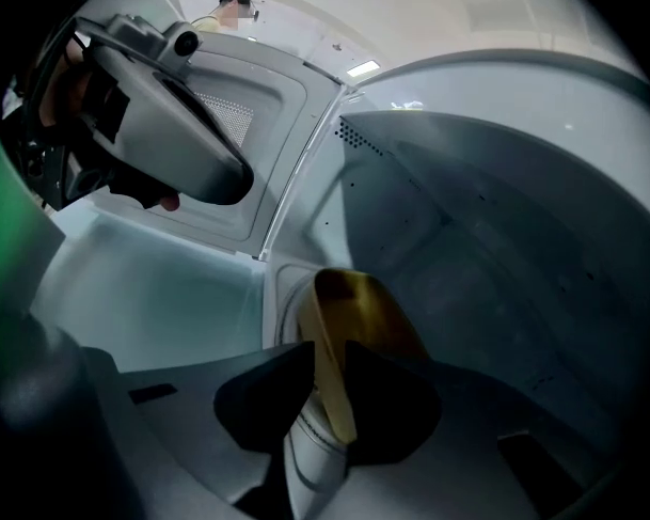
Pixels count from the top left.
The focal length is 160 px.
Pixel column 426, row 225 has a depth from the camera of 25 cm.
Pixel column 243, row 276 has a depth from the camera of 21 cm.
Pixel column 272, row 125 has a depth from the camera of 13 cm.
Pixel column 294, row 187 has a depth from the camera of 17 cm.
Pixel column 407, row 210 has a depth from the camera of 24 cm.
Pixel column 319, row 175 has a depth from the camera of 16 cm.
